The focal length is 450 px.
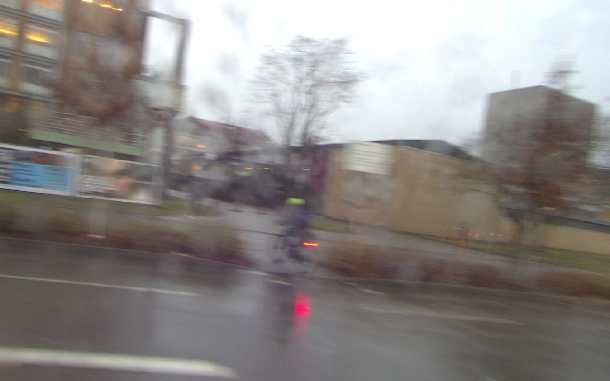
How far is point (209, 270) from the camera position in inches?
401

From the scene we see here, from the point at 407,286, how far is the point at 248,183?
113 ft

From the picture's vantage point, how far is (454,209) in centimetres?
3498

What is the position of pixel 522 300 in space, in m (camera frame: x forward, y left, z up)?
(12.48, -5.75, -2.83)

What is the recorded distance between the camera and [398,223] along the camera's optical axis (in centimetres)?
3214

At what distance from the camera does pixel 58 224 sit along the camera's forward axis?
9365 mm

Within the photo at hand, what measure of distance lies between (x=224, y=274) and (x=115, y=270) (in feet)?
8.75

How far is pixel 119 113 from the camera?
9.60m

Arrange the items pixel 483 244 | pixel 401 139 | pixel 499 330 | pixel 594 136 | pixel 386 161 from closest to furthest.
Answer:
1. pixel 499 330
2. pixel 386 161
3. pixel 594 136
4. pixel 483 244
5. pixel 401 139

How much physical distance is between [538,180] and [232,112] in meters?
40.5

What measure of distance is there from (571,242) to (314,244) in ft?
135

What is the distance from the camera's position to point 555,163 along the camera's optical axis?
42.8 ft

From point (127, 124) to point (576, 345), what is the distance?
9.68m

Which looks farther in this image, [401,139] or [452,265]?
[401,139]

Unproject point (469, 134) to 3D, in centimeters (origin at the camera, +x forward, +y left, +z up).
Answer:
(2419, -838, 278)

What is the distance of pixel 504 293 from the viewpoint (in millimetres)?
12390

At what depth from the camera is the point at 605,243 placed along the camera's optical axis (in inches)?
1835

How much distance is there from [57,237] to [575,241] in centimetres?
4598

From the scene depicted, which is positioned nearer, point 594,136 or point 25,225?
point 25,225

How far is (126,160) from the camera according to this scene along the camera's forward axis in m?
19.8

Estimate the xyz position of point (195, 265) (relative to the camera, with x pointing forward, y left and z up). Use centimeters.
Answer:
(977, 246, -162)

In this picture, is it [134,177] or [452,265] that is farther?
[134,177]

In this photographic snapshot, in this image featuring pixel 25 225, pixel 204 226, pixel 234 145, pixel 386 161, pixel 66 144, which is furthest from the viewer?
pixel 234 145
